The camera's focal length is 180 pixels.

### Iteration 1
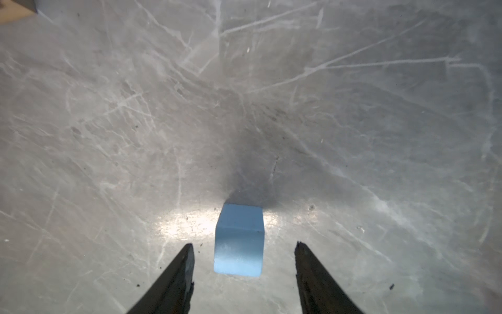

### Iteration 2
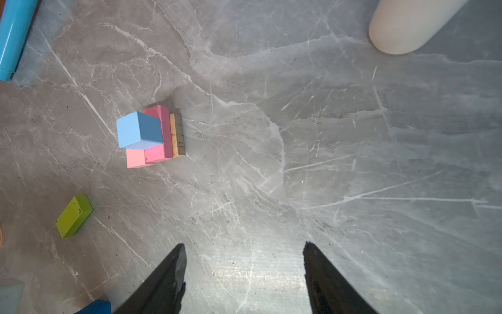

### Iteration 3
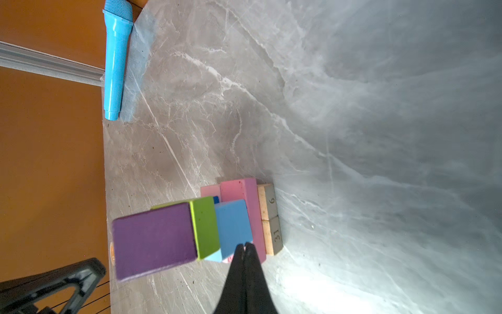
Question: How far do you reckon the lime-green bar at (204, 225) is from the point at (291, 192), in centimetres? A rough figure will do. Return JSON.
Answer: {"answer_cm": 7}

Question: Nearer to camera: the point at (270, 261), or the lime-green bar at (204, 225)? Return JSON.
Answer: {"answer": "lime-green bar at (204, 225)"}

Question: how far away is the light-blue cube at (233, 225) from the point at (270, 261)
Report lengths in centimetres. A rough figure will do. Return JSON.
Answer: {"answer_cm": 6}

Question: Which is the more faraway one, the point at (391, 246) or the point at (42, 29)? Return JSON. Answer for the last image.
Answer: {"answer": "point at (42, 29)"}

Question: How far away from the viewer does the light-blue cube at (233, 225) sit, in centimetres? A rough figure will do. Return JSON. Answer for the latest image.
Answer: {"answer_cm": 12}

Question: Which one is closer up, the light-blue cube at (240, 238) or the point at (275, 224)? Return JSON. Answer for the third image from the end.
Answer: {"answer": "light-blue cube at (240, 238)"}

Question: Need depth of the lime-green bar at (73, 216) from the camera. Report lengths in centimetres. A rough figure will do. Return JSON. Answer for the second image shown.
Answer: {"answer_cm": 27}

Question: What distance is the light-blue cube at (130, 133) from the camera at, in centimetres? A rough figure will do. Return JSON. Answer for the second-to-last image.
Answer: {"answer_cm": 18}

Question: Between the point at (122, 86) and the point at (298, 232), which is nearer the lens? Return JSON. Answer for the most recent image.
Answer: {"answer": "point at (298, 232)"}

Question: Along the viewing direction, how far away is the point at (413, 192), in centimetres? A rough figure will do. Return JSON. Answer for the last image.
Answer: {"answer_cm": 9}

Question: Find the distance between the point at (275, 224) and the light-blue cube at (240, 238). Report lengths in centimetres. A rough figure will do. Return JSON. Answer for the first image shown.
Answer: {"answer_cm": 4}

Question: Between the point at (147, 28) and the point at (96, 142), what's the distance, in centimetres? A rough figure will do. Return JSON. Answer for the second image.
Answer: {"answer_cm": 18}

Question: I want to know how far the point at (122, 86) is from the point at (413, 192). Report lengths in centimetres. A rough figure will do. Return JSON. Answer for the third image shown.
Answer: {"answer_cm": 51}

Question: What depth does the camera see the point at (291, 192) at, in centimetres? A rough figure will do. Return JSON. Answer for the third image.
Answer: {"answer_cm": 14}

